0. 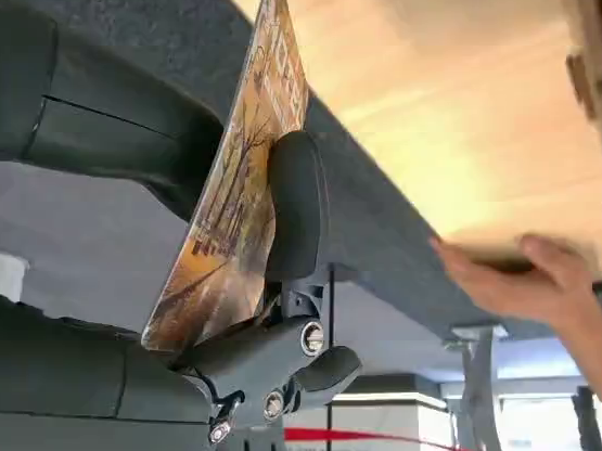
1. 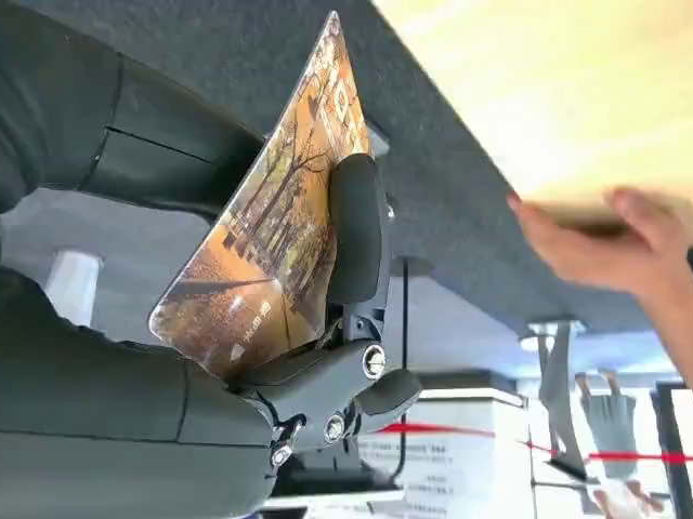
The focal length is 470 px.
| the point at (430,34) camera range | 9.6 inches |
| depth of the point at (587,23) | 9.3 inches |
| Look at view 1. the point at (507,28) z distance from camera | 9.5 inches |
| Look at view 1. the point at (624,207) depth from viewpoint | 14.7 inches |
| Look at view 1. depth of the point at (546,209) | 16.0 inches |
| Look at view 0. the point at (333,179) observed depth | 68.8 inches |
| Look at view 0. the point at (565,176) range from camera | 13.4 inches |
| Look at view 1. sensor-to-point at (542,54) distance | 10.0 inches |
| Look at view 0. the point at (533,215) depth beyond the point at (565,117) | 4.2 inches |
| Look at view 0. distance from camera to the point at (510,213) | 15.4 inches |
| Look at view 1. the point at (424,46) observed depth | 9.9 inches |
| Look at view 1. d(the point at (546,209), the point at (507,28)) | 7.9 inches |
